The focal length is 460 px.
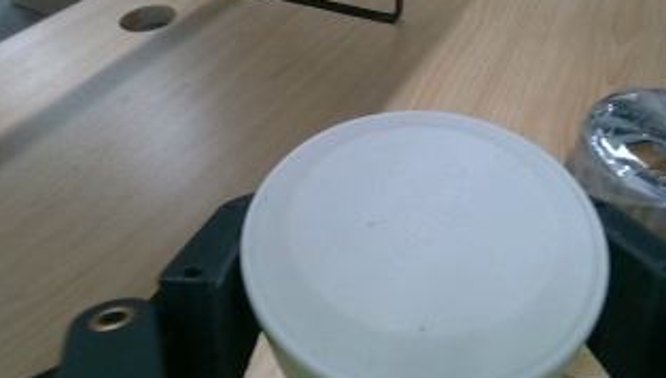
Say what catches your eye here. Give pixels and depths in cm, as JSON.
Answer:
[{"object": "white-lidded jar", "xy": [423, 281], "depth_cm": 7.3}]

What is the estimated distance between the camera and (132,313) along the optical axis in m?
0.070

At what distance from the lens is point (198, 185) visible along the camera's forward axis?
1.224 ft

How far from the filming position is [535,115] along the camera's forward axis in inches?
15.98

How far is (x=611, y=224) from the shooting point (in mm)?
83

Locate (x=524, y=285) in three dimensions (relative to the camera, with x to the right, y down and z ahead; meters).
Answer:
(0.030, 0.015, 0.071)

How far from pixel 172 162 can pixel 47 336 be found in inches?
6.27

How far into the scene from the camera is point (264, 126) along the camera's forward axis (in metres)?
0.420

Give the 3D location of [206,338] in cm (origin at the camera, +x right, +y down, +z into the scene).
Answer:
(-2.0, 2.4, 7.4)

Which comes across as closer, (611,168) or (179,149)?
(611,168)

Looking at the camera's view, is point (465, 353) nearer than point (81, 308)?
Yes

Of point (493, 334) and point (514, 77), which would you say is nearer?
point (493, 334)

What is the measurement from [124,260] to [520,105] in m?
0.353

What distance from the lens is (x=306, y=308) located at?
0.071m

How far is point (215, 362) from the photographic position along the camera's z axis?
0.246 ft

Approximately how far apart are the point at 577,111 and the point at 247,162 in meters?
0.297

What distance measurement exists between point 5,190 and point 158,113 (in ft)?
0.444

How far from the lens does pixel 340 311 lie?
0.070 m
